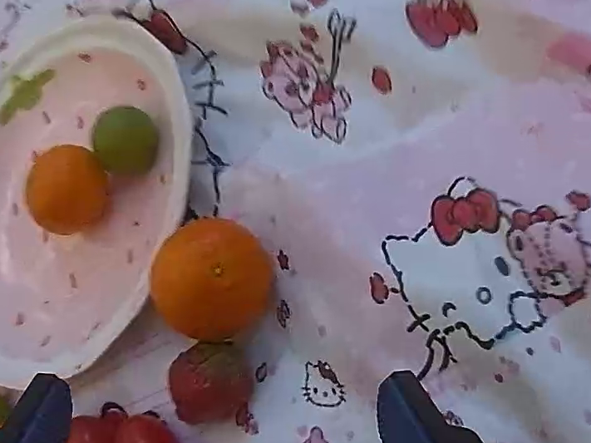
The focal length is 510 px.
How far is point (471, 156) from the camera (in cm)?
14.8
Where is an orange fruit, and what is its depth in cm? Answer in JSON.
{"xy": [209, 273], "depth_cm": 16.8}
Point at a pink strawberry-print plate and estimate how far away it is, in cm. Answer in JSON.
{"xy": [25, 299], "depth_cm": 26.8}
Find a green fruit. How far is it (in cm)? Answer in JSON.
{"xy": [126, 138], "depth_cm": 22.6}
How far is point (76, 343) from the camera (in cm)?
22.7
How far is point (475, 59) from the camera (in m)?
0.154
